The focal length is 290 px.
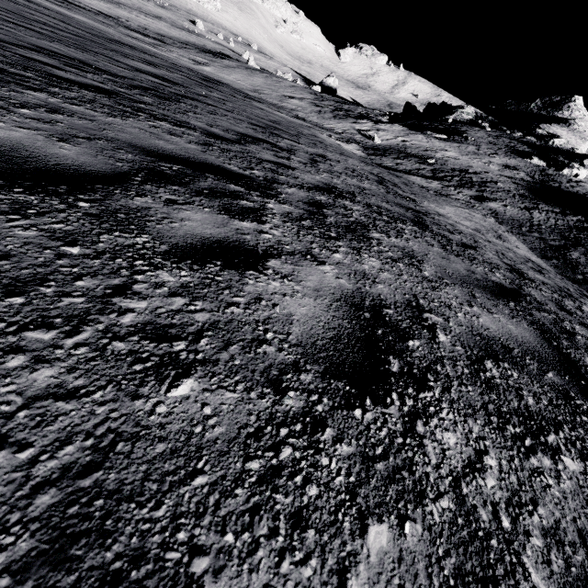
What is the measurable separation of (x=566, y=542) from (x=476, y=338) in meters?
1.40

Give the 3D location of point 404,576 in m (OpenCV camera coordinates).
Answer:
(0.29, 0.75, 0.78)

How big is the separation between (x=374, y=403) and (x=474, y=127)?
56793 mm

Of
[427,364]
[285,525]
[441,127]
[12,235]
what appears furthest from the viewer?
[441,127]

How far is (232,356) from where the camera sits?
3.89 feet

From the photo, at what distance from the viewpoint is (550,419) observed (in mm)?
1718

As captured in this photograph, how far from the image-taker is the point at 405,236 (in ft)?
14.5

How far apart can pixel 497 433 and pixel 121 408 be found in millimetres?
1632

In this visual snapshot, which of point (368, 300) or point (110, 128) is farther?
point (110, 128)

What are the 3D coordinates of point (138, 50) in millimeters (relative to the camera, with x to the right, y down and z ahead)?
(-8429, -13204, 15914)

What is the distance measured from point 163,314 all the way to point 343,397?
2.71ft

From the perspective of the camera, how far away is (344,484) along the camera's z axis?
93cm

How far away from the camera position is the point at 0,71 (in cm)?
337

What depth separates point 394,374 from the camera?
1.50 meters

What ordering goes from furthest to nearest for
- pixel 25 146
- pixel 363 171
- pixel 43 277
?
1. pixel 363 171
2. pixel 25 146
3. pixel 43 277

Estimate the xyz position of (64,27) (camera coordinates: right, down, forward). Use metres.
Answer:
(-8.80, -10.25, 11.29)

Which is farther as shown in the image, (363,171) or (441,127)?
(441,127)

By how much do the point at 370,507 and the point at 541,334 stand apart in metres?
3.11

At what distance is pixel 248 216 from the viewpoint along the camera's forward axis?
256 cm

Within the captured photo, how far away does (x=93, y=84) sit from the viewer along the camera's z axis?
191 inches

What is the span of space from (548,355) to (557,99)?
7949 cm

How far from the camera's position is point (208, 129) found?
5590 millimetres

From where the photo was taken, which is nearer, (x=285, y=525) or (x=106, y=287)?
(x=285, y=525)
